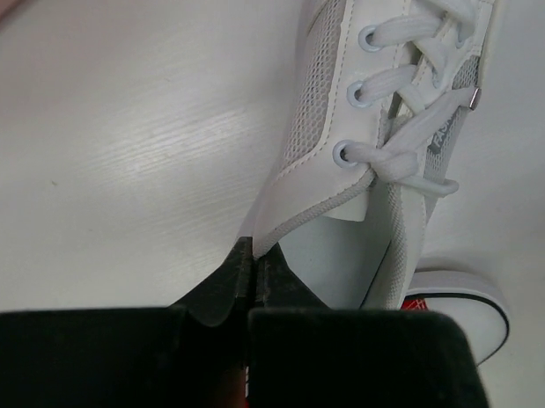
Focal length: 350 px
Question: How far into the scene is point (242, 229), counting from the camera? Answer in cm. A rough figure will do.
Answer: 26 cm.

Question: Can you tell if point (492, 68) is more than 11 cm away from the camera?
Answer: Yes.

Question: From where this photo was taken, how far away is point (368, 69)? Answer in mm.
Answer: 111 mm.

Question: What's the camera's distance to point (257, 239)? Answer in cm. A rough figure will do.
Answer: 12 cm.

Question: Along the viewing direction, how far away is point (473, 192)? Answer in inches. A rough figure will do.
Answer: 10 in.

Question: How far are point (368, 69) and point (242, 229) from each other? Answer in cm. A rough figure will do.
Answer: 17 cm.

